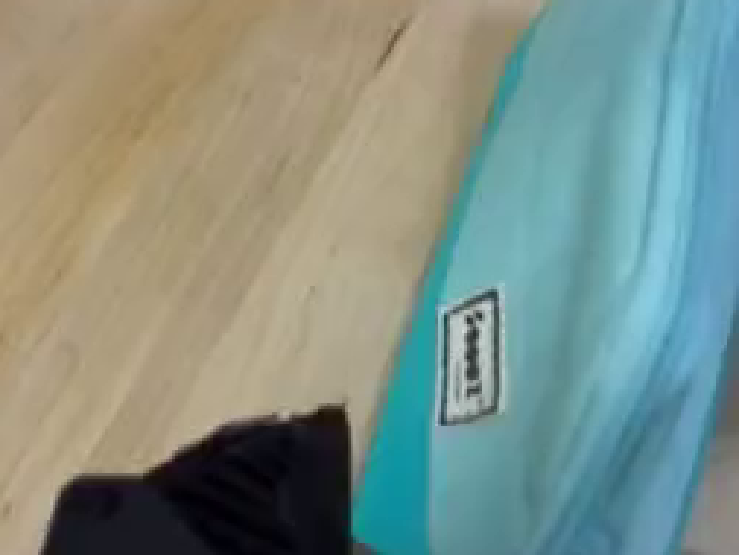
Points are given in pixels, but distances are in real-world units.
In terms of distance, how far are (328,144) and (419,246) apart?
4.9 cm

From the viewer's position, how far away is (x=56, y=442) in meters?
0.27

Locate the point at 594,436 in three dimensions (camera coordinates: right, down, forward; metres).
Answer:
(0.042, 0.030, 0.199)

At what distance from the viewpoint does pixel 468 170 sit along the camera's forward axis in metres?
0.31

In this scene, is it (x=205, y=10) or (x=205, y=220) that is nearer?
(x=205, y=220)

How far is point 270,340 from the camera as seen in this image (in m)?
0.30

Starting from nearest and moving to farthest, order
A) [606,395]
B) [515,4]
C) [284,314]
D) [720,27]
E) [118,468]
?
[606,395] < [720,27] < [118,468] < [284,314] < [515,4]

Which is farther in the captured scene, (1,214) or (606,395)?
(1,214)

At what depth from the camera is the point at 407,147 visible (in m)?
0.35

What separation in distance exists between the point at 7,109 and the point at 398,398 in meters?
0.17

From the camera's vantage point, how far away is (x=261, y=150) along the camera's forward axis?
342mm

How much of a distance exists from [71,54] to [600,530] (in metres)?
0.24

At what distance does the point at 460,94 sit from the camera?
36.7 centimetres

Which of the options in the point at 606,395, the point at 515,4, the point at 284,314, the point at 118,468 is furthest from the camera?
the point at 515,4

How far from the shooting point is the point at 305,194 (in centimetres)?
33.3

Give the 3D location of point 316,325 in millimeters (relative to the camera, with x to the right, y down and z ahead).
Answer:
(-15, 14, 304)

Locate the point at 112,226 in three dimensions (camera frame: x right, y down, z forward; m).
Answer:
(-0.077, -0.015, 0.319)

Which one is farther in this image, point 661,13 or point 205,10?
point 205,10

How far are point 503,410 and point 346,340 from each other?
3.60 inches

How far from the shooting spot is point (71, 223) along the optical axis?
31.8cm

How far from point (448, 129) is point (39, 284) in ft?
0.46

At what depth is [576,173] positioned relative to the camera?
231 mm

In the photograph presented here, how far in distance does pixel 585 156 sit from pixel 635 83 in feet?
0.06
